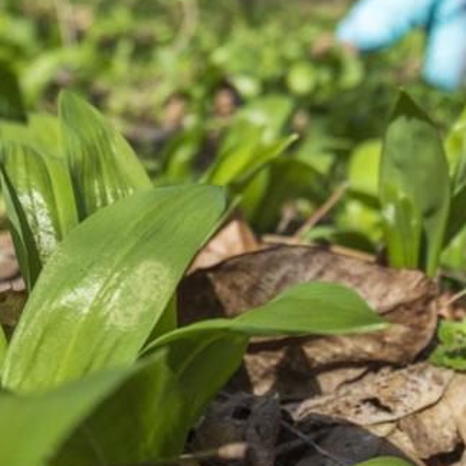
Prompt: Could you estimate how far the dry brown leaf at column 314, row 351 is from the camera in mm? Format: JSON
Response: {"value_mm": 633}

Prompt: Could you estimate how far point column 416, row 180 is from the camera in mm? Format: JSON
Response: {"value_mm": 664}

Prompt: Could you estimate how far point column 322, row 364 is from the camera in mm? Format: JSON
Response: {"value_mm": 632}

